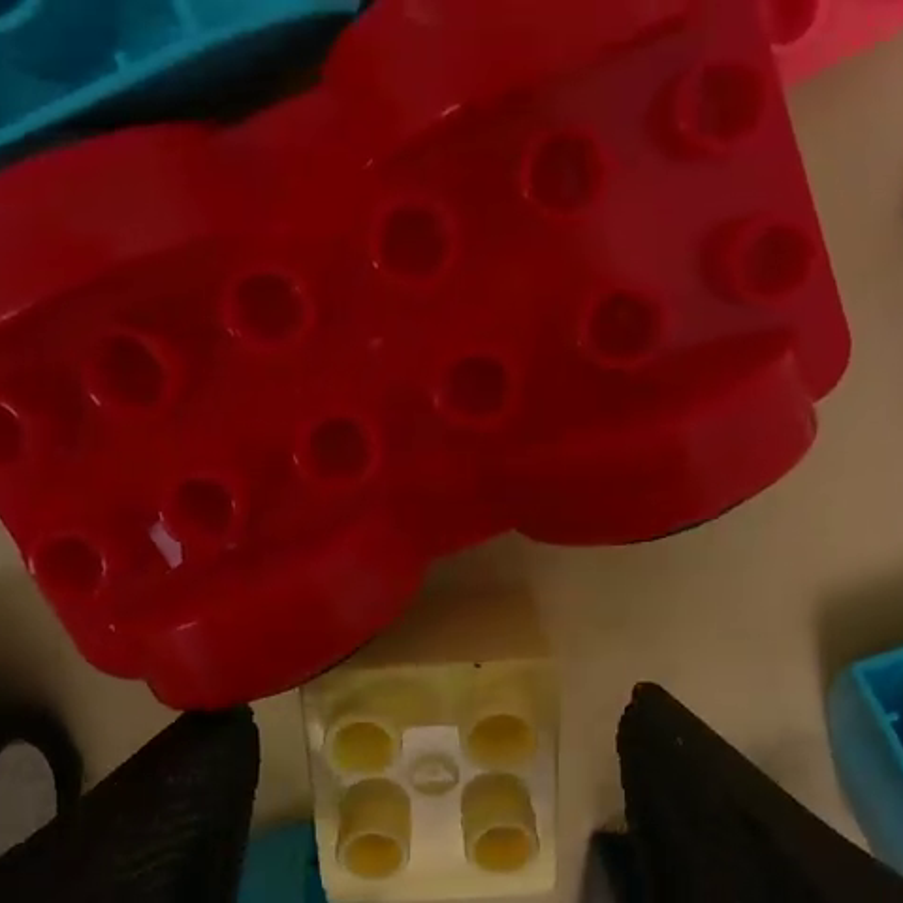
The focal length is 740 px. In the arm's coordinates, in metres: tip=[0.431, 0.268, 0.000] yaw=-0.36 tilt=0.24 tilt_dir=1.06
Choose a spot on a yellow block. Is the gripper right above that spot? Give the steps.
Yellow block: at (429, 708)
Spot straight below the gripper: (435, 725)
Gap right in the image ≈ -0.001 m
Gap up in the image ≈ 0.005 m
Image right, in the arm's axes = (cos(yaw), sin(yaw)) = (cos(-0.36), sin(-0.36)) = (0.936, -0.352)
Image up, in the arm's axes = (-sin(yaw), cos(yaw)) = (0.352, 0.936)
Move = gap right × image right + gap up × image up = -0.001 × (0.936, -0.352) + 0.005 × (0.352, 0.936) = (0.001, 0.005) m
New position = tip + move = (0.431, 0.268) + (0.001, 0.005) = (0.432, 0.273) m
Length of the move = √(0.001² + 0.005²) = 0.005 m
Lined up (within 0.02 m)? 0.005 < 0.02, so yes
